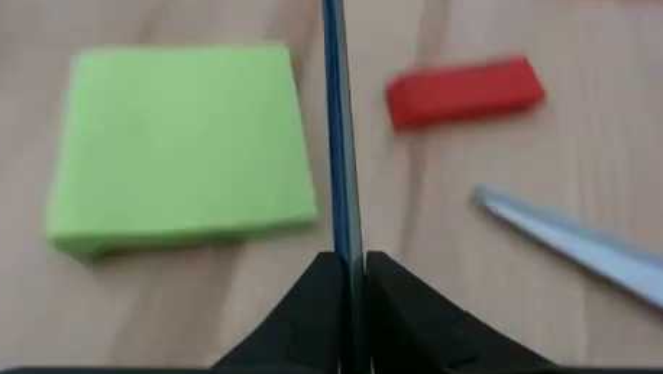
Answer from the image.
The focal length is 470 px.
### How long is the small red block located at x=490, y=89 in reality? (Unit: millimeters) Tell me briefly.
Taking its longest dimension, the small red block located at x=490, y=89 measures about 49 mm.

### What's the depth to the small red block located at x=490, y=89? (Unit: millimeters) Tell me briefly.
The z-distance from the camera to the small red block located at x=490, y=89 is 154 mm.

